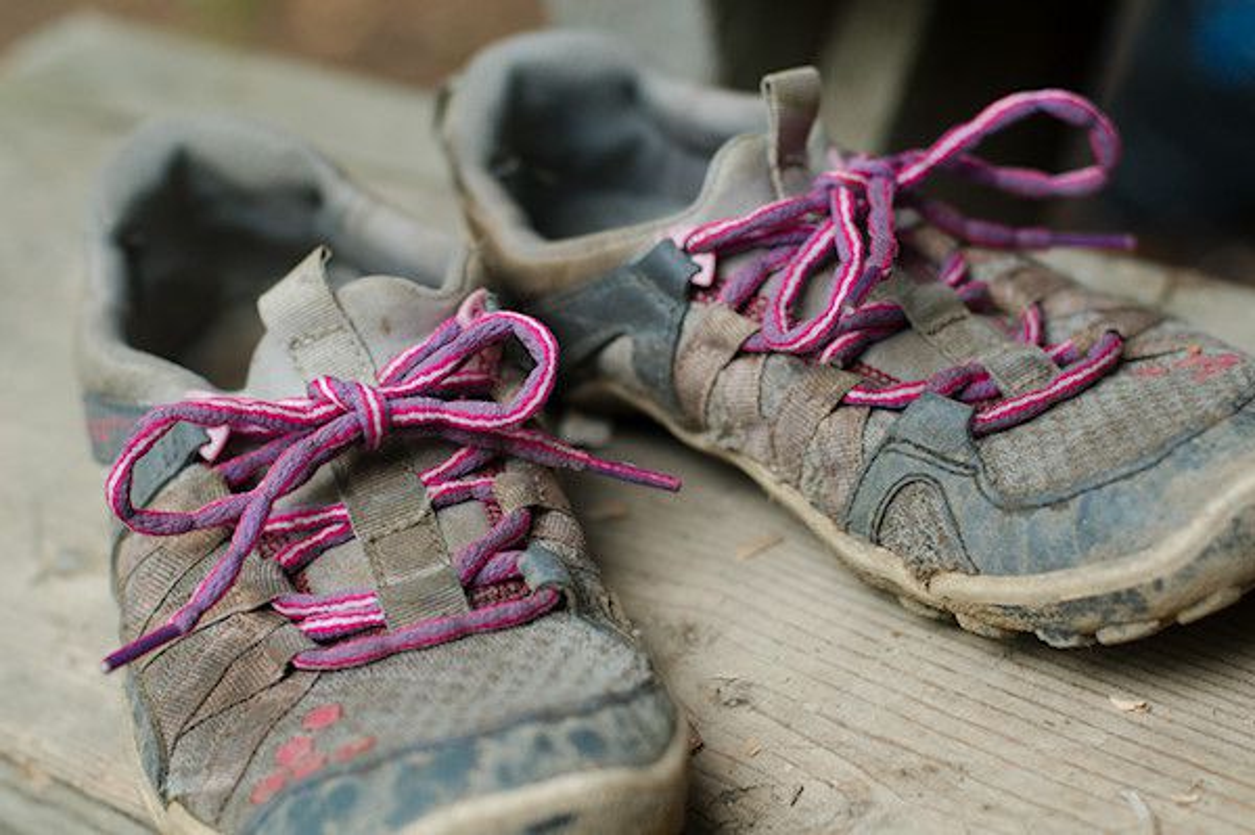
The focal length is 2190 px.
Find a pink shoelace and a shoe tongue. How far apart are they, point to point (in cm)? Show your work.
Pink shoelace: pixel (348, 423), depth ≈ 37.9 cm
Shoe tongue: pixel (348, 358), depth ≈ 39.2 cm
Gap across the image ≈ 1.2 cm
Depth gap = 39.2 - 37.9 = 1.3 cm
Straight-line distance = sqrt(gap across the image^2 + depth gap^2) = sqrt(1.2^2 + 1.3^2) = 1.8 cm
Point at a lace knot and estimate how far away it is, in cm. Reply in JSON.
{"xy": [356, 404], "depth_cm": 37.9}
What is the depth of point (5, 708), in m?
0.417
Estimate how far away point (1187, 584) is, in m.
0.363
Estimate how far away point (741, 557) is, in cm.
43.5
